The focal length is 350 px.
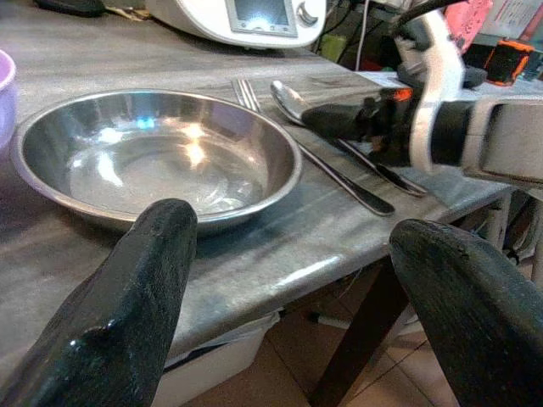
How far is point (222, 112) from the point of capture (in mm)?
264

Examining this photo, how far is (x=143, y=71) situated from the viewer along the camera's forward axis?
0.387 meters

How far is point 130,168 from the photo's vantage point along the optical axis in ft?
0.730

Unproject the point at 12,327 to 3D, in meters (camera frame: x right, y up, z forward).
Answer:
(-0.103, -0.049, 0.134)

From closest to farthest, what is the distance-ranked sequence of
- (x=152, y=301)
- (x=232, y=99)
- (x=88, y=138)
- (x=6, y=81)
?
(x=152, y=301) < (x=6, y=81) < (x=88, y=138) < (x=232, y=99)

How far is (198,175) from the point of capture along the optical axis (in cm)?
23.3

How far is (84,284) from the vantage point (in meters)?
0.064

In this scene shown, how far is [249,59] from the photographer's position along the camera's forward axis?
511 millimetres

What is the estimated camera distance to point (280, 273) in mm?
184

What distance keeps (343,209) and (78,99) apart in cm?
18.9

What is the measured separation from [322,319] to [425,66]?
0.846m

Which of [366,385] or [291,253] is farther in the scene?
[366,385]

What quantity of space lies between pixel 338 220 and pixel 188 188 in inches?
3.93

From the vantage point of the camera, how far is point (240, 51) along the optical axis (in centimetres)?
54.3

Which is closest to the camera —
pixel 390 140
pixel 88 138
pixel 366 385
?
pixel 88 138

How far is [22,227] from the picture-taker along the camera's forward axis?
0.564 ft

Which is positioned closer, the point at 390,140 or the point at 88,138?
the point at 88,138

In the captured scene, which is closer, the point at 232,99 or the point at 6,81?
the point at 6,81

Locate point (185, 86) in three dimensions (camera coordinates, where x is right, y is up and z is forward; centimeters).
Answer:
(-9.7, 12.4, 37.1)

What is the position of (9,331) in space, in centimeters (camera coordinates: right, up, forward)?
(-10.3, -5.0, 13.2)

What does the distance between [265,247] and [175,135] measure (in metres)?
0.114

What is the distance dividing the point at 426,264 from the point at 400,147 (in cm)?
19.7

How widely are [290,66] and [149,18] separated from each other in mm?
275
